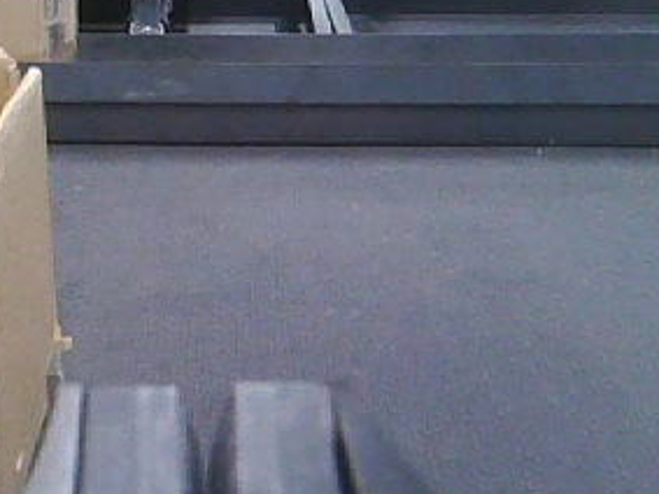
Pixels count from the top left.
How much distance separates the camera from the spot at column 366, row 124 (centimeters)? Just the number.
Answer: 106.0
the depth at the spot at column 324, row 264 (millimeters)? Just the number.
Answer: 825
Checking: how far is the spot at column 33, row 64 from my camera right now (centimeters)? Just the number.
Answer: 99.5
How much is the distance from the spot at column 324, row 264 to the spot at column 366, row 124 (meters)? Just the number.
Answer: 0.269
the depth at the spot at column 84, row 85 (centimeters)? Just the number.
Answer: 101.7
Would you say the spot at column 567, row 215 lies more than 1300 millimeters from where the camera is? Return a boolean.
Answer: False
